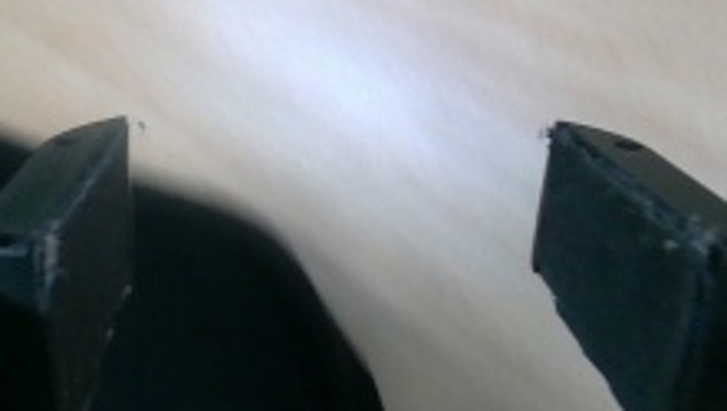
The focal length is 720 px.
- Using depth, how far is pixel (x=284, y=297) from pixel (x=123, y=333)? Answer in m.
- From pixel (x=284, y=297) to pixel (x=123, y=333) it is 0.039 meters.
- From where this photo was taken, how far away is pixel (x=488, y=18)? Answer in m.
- From the viewpoint of this photo, pixel (x=488, y=18) is 0.188 meters away.
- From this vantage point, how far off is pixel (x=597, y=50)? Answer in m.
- Pixel (x=597, y=50) appears at a camera distance of 0.182 meters.
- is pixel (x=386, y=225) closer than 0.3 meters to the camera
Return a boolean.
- True
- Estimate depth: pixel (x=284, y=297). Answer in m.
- The camera sees pixel (x=284, y=297) at a depth of 0.165 meters.
